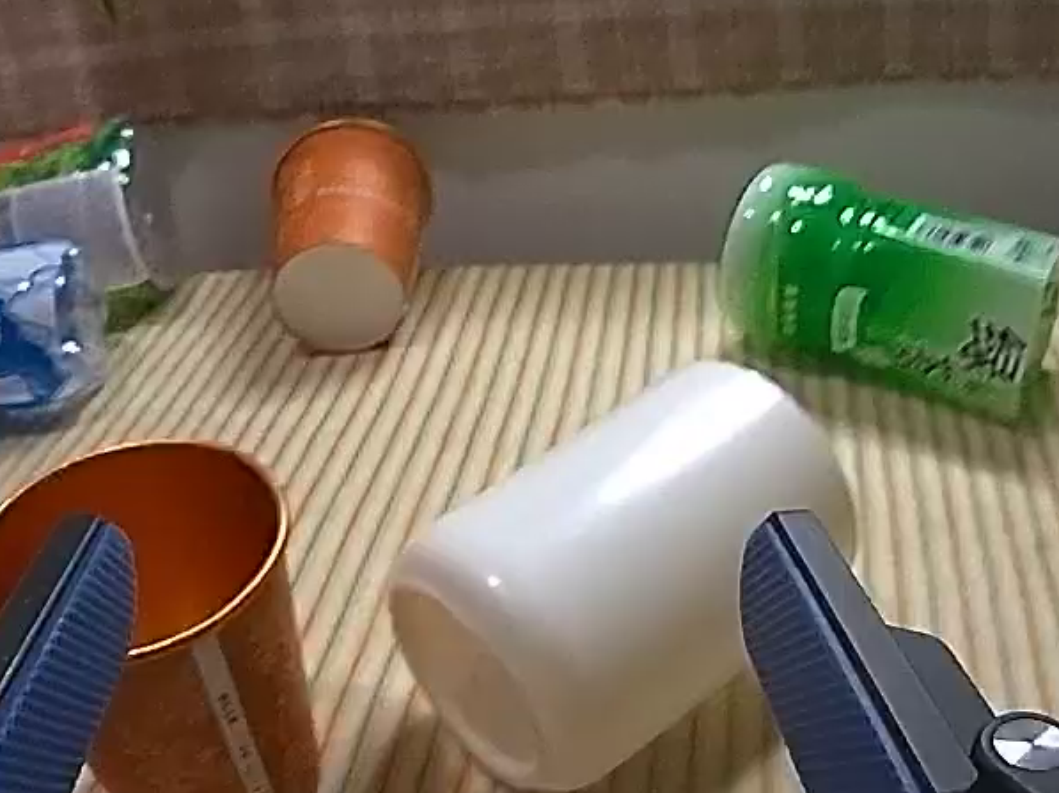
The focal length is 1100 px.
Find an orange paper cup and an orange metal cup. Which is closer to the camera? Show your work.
Orange paper cup: pixel (345, 227), depth: about 41.2 cm
Orange metal cup: pixel (176, 660), depth: about 19.1 cm
Comparison: 19.1 < 41.2
Closer to the camera: orange metal cup
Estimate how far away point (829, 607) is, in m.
0.095
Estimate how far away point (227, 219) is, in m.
0.533
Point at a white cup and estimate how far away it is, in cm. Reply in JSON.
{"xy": [618, 573], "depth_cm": 21.8}
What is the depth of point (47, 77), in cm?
52.8
